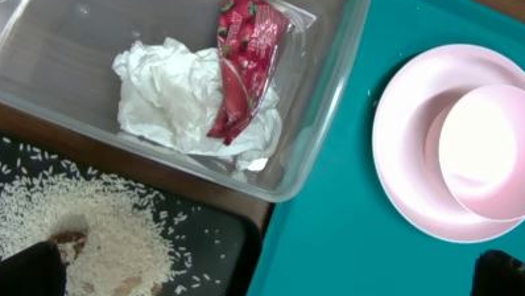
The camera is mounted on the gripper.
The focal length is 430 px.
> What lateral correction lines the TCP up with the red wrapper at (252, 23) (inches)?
0.6 in to the left
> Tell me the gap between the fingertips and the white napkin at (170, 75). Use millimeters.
around 267 mm
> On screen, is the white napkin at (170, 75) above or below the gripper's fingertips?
above
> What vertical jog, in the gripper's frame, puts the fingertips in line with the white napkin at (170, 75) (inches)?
2.0 in down
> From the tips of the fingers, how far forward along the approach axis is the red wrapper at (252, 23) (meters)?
around 0.285 m
